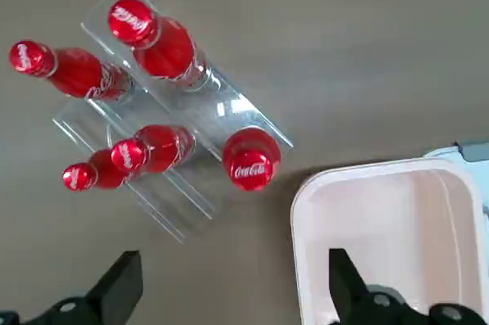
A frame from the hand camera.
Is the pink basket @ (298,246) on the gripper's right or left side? right
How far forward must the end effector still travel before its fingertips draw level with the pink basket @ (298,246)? about 23.0 cm
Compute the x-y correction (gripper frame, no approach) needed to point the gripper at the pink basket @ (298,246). right 6.1 cm / down 10.6 cm
